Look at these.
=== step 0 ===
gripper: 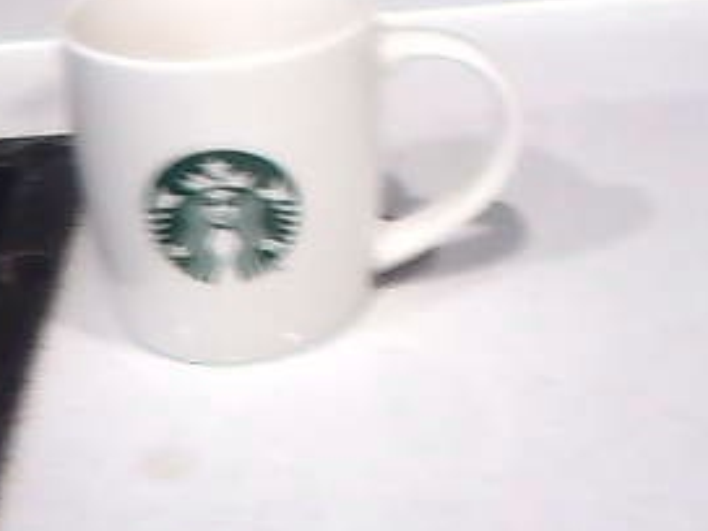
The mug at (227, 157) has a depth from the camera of 29 cm.
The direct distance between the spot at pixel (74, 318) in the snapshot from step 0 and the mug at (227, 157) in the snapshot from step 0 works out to 9 cm.
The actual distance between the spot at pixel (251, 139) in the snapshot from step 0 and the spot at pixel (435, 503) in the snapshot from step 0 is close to 10 cm.
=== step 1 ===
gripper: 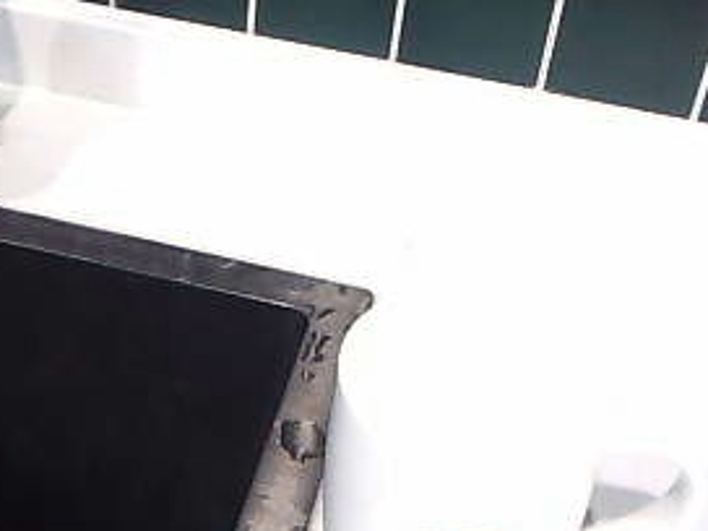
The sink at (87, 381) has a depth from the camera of 57 cm.
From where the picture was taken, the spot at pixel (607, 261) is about 59 cm away.
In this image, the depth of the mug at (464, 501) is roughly 35 cm.
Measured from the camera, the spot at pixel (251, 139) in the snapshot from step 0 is 29 cm away.
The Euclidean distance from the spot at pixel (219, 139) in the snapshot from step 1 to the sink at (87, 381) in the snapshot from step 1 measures 15 cm.
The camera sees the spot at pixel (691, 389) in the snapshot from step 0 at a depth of 31 cm.
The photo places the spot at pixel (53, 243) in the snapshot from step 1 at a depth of 54 cm.
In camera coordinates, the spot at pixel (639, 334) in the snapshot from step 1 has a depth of 55 cm.
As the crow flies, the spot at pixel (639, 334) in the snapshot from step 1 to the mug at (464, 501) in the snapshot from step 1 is 22 cm.
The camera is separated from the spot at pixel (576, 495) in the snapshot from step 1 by 37 cm.
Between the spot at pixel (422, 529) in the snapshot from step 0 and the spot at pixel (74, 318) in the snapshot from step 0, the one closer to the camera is the spot at pixel (422, 529) in the snapshot from step 0.
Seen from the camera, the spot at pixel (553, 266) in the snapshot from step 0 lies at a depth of 36 cm.
